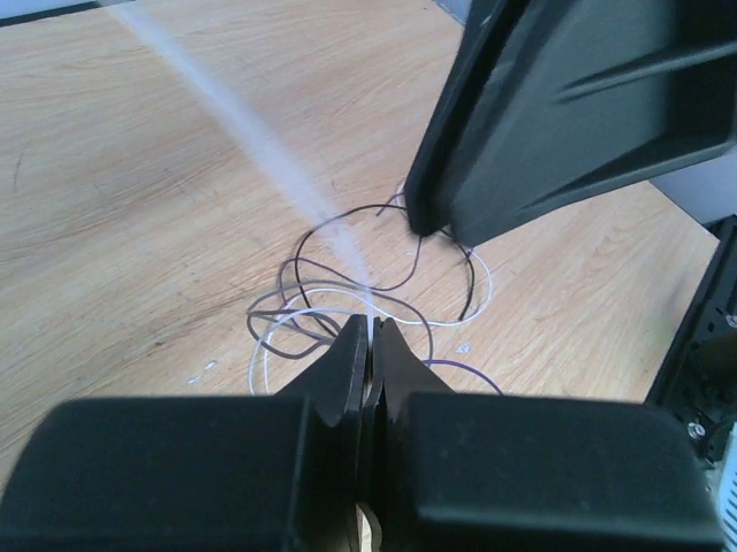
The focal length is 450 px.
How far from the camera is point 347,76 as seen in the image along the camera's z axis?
21.97 inches

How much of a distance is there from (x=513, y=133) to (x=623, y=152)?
37 mm

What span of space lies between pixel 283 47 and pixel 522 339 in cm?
44.1

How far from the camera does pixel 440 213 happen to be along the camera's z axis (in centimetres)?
9.1

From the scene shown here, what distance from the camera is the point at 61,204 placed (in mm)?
367

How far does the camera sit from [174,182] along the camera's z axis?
0.410 metres

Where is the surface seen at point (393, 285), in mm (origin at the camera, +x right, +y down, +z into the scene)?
(23, 8, 427)

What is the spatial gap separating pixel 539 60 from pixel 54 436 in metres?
0.094

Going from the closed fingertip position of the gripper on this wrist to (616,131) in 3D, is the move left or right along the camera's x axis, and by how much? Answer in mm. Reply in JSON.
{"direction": "right", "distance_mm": 63}

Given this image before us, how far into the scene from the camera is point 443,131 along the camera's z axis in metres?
0.102

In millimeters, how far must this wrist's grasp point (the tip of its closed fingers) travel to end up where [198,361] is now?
231

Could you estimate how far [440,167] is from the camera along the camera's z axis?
3.97 inches

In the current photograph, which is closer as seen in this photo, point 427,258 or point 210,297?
point 210,297

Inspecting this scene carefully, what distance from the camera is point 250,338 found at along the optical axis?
1.182 ft

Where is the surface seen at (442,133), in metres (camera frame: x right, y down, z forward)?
(0.017, -0.033, 0.102)

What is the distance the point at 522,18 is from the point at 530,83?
0.050ft

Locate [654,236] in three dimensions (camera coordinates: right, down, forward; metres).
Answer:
(0.376, -0.054, 0.588)

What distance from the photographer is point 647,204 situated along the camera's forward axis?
61.8 cm

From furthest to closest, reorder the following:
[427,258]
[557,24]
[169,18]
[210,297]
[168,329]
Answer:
[169,18], [427,258], [210,297], [168,329], [557,24]

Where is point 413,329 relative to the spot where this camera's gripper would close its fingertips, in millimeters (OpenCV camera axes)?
(47, 29, 260)

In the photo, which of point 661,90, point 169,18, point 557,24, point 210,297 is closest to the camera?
point 557,24

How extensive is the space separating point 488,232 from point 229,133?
1.390ft

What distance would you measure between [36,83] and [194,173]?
6.67 inches

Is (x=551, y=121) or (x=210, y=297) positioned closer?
(x=551, y=121)

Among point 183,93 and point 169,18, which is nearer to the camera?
point 183,93

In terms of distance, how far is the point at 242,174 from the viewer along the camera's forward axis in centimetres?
43.8

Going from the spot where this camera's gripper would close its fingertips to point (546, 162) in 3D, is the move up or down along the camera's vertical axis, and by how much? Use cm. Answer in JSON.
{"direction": "up", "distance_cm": 4.2}
